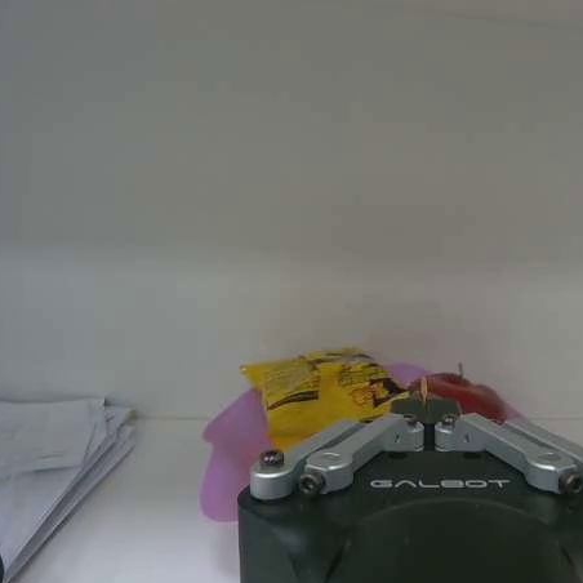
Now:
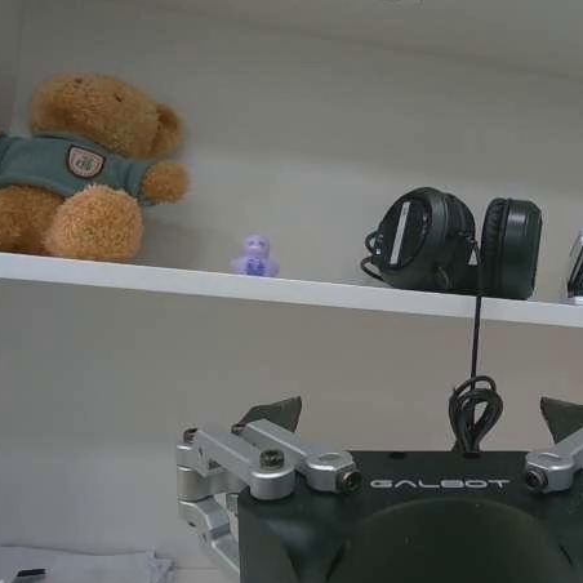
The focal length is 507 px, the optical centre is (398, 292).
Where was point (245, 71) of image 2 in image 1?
out of view
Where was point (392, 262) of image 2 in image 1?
out of view
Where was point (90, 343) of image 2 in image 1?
out of view
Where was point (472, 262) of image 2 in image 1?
out of view
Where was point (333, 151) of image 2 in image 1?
out of view
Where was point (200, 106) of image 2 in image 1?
out of view
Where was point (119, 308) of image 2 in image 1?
out of view
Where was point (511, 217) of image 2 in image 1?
out of view
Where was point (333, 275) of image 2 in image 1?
out of view
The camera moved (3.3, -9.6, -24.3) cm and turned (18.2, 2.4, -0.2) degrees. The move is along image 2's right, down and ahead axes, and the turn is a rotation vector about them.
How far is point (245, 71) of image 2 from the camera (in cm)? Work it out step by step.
Match in image 1: out of view, so can't triangulate
Depth ≈ 62.0 cm
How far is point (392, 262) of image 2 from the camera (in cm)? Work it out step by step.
Match in image 1: out of view, so can't triangulate
Depth ≈ 45.4 cm
